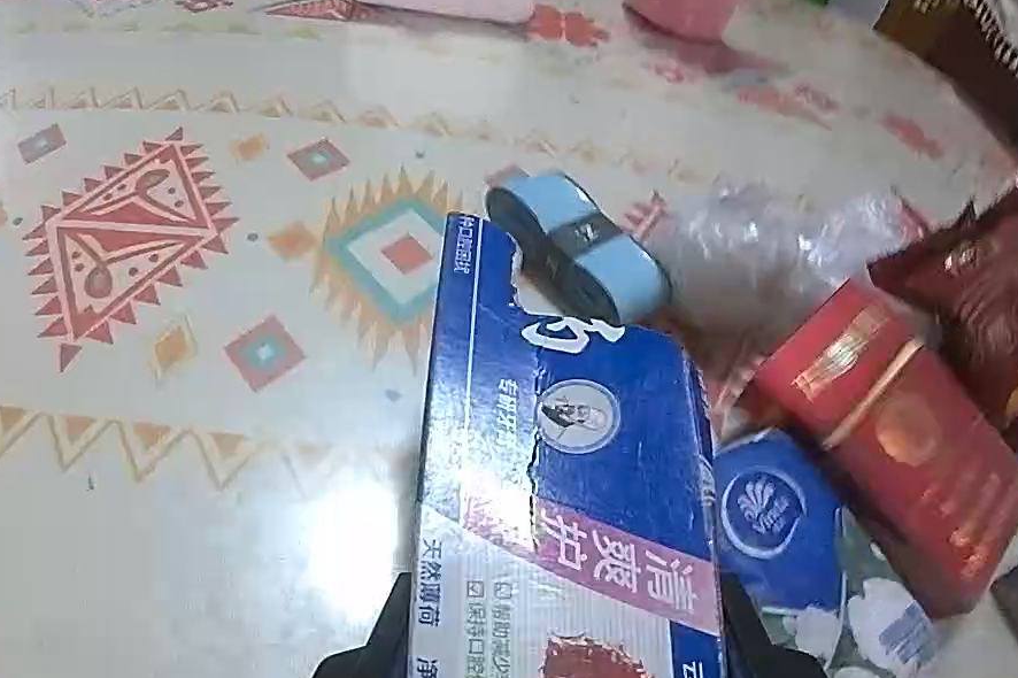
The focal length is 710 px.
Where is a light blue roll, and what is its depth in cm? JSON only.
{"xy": [581, 243], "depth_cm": 21.1}
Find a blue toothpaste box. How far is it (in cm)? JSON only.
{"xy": [564, 564], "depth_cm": 10.5}
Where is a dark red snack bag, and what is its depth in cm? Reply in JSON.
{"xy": [1001, 311], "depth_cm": 18.8}
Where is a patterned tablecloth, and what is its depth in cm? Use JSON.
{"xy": [1, 449], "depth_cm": 13.4}
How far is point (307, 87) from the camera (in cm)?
25.4
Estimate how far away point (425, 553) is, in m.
0.101
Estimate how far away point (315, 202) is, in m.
0.215
